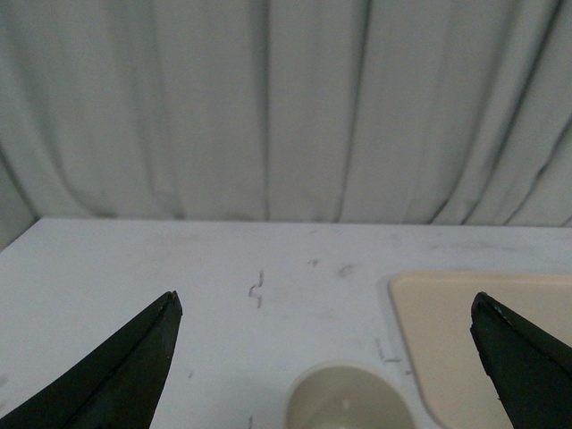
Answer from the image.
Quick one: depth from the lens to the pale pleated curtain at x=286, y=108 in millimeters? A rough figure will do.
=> 472
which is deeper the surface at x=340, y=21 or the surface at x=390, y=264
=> surface at x=390, y=264
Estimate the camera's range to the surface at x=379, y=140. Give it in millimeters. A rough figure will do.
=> 499
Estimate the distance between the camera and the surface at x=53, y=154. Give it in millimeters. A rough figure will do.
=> 535
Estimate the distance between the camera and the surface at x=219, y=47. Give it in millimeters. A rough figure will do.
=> 433
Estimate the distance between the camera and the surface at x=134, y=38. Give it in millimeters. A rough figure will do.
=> 440
